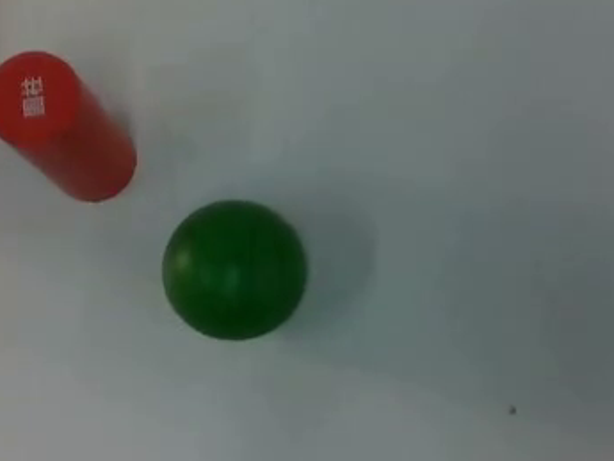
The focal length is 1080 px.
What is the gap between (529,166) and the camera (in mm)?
357

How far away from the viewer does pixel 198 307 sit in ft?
1.052

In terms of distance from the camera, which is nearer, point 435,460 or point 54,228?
point 435,460

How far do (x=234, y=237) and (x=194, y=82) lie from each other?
8.0cm

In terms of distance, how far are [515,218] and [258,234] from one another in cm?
8.7

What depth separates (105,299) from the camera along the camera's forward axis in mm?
358

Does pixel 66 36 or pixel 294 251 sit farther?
pixel 66 36

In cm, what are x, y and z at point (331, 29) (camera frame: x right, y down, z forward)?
(0.8, -6.8, 37.8)

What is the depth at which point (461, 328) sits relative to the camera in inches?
13.54

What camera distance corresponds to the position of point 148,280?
0.359 metres

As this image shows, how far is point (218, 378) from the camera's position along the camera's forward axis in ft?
1.138

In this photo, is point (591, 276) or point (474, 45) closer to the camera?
point (591, 276)

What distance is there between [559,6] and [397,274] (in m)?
0.107

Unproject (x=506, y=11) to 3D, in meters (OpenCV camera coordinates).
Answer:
(0.067, -0.073, 0.374)

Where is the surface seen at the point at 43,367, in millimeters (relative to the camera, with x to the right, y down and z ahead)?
(-86, 45, 353)

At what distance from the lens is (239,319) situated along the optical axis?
321 millimetres

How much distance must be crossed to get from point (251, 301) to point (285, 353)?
0.035 m

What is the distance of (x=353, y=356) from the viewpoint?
345 mm

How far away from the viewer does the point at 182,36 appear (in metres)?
0.383

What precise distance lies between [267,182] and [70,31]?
91mm

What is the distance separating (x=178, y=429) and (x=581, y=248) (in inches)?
5.55
